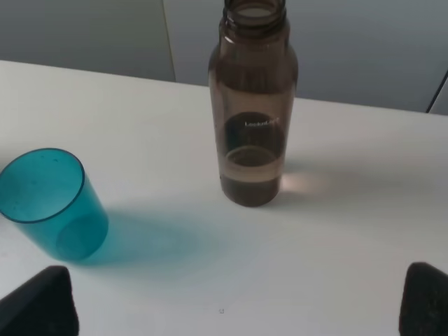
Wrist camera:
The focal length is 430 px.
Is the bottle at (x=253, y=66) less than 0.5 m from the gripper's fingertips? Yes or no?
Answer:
yes
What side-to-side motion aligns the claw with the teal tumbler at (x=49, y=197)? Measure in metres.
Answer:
Approximately 0.162 m to the left.
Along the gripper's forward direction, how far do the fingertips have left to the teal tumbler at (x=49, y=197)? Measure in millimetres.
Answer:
272 mm or so.
